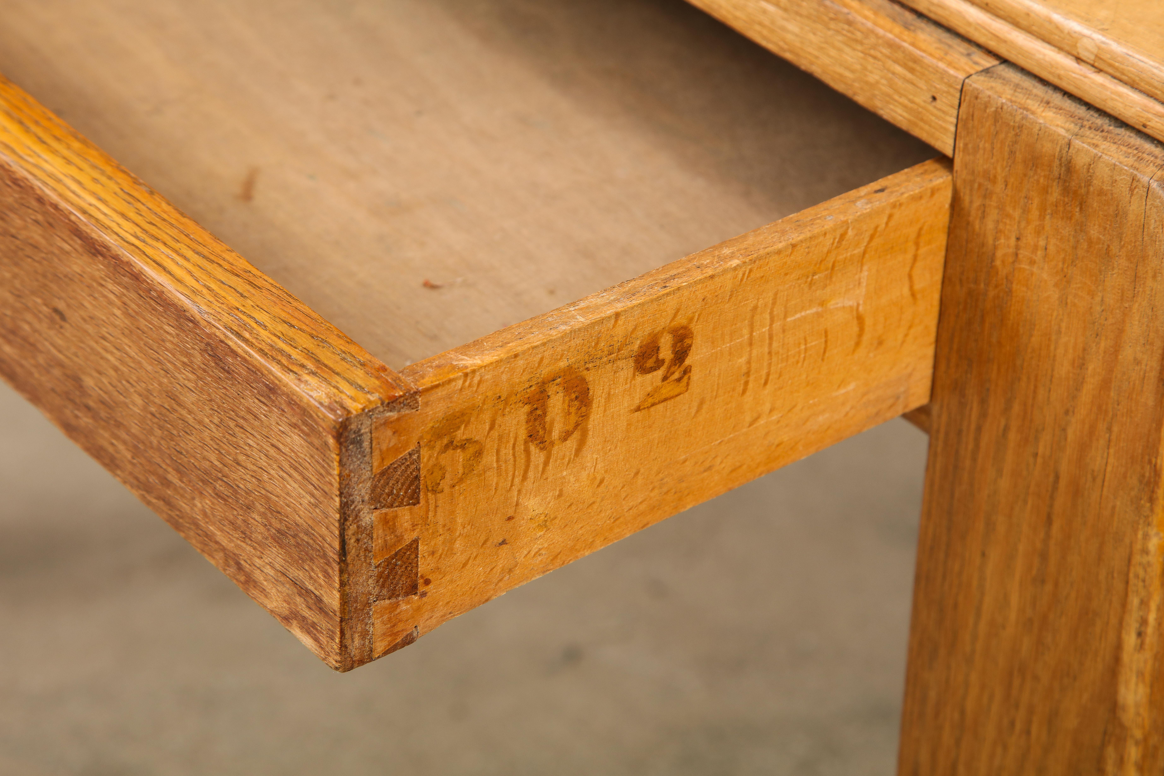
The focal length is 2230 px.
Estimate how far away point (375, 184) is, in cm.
82.2
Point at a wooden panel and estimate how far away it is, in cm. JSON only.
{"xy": [658, 393], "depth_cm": 65.9}
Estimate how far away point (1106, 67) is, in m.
0.674
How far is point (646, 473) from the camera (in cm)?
67.4
